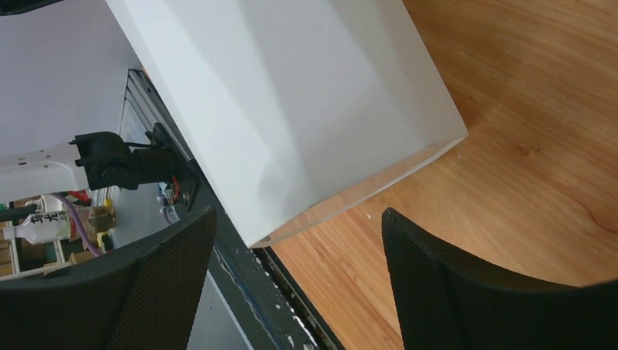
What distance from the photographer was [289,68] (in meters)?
0.160

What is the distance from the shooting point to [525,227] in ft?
0.732

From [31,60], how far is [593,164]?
873 mm

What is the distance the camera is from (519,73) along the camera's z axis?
21.8cm

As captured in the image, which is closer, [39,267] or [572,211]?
[572,211]

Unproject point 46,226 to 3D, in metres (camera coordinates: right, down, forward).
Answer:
(-0.646, 0.127, 0.812)

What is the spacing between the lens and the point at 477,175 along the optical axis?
0.242 meters

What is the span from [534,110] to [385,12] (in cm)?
12.4

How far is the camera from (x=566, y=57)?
200 millimetres

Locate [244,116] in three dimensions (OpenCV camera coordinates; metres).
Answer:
(-0.033, -0.029, 0.166)

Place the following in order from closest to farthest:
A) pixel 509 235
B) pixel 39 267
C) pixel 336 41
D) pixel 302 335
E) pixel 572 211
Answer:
pixel 336 41 < pixel 572 211 < pixel 509 235 < pixel 302 335 < pixel 39 267

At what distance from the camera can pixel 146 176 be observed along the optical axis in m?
0.560

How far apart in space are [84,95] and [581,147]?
87.9 centimetres

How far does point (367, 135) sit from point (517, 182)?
0.447 ft

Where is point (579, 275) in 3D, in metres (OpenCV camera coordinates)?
(0.169, 0.063, 0.205)

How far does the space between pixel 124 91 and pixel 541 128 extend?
845 millimetres

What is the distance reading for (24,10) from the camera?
10.68 inches

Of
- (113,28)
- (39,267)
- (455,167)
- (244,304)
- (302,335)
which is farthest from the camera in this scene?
(39,267)

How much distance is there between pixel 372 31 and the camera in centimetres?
16.4

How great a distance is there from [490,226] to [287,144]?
0.562ft

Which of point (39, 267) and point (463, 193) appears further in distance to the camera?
point (39, 267)

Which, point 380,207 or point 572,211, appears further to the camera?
point 380,207

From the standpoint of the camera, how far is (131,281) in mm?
80
